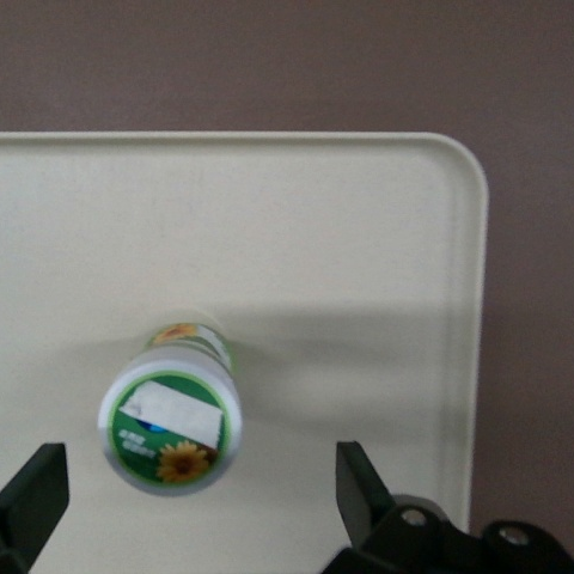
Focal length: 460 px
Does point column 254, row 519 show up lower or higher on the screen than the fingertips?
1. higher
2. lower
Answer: 2
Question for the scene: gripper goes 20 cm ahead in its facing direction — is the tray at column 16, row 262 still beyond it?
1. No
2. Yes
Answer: 1
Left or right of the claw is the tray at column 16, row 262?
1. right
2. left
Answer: 2
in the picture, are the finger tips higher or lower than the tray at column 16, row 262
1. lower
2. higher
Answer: 1
